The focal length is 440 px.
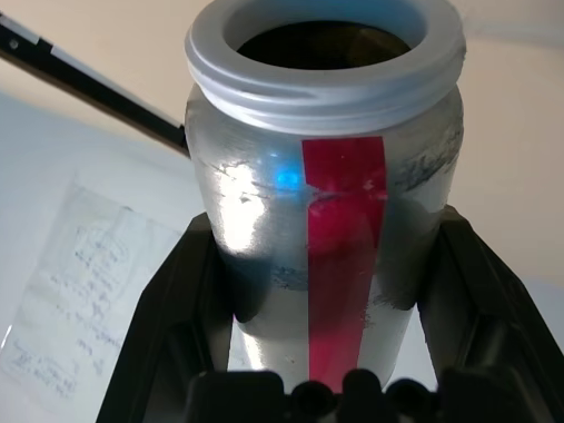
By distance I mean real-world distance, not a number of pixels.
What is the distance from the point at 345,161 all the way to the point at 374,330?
47 mm

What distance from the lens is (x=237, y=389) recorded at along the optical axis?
0.064 metres

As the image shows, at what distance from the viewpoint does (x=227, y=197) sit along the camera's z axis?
0.077 m

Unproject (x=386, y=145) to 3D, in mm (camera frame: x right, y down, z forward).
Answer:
(16, -10, 65)

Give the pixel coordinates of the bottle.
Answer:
(322, 195)

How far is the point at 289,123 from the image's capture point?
0.063m

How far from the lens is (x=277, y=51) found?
0.291 feet

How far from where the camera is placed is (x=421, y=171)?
70 mm

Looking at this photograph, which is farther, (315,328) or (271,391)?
(315,328)

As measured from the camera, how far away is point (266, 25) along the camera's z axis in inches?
3.33

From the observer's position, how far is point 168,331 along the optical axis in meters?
0.078

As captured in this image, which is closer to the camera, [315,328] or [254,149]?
[254,149]

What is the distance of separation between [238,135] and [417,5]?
0.129 ft

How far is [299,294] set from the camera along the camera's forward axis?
0.086m

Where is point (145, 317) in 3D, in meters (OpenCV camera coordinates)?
(-0.025, 0.019, 0.081)

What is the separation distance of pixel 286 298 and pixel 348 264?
16mm

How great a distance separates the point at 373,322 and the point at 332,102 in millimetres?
54
